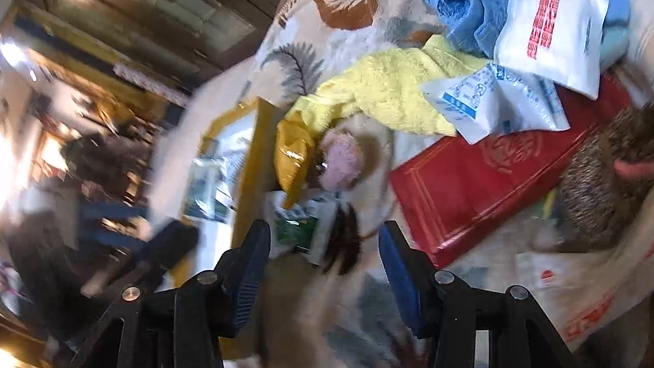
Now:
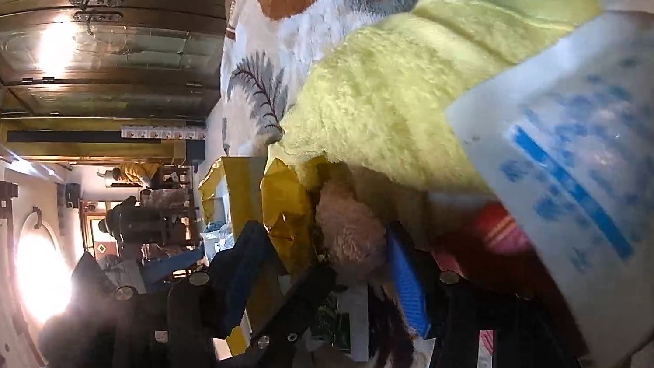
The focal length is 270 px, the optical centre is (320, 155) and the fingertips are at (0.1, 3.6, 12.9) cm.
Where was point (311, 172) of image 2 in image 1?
[330, 116]
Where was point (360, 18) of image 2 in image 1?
[390, 46]
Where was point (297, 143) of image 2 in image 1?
[336, 91]
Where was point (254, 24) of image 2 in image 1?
[307, 23]
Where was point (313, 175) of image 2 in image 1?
[329, 119]
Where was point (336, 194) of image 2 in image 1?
[342, 131]
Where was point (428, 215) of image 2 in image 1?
[392, 155]
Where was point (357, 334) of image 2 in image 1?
[317, 242]
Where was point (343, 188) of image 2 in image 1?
[346, 131]
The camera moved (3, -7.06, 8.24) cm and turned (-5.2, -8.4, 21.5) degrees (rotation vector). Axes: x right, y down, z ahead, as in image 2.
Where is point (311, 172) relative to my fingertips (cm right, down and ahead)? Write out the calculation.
Same point in image 1: (330, 116)
Lens distortion: small
Without the rotation = (330, 116) rotated by (5.2, 8.4, -21.5) degrees = (350, 82)
Shift in y = 82 - 172 = -90 px
Pixels from centre = 82 - 155 = -73 px
Depth = (focal length * move down - pixels from centre * move ahead) / shift = (270 * (-7.06) - (-73) * 8.24) / (-90) = (-1906.2 - (-601.52)) / (-90) = -1304.68 / (-90) = 14.5 cm
Right of the camera = (x - centre x) * depth / focal length = (311 - 320) * 14.5 / 270 = -0.5 cm
Down from the camera = (y - centre y) * depth / focal length = (172 - 155) * 14.5 / 270 = 0.9 cm
From the fingertips = (right, down, depth) - fingertips = (-0.5, 0.9, 14.5) - (0.1, 3.6, 12.9) = (-0.6, -2.7, 1.6) cm
Between the fingers? no
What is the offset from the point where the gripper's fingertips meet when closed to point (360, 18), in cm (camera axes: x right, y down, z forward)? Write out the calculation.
Same point in image 1: (390, 46)
Lens distortion: too large to triangulate
Depth by eye ≈ 12.7 cm
Right of the camera ≈ 2.1 cm
Down from the camera ≈ -7.1 cm
From the fingertips = (right, down, depth) - fingertips = (2.1, -7.1, 12.7) - (0.1, 3.6, 12.9) = (2.0, -10.7, -0.2) cm
Between the fingers? no
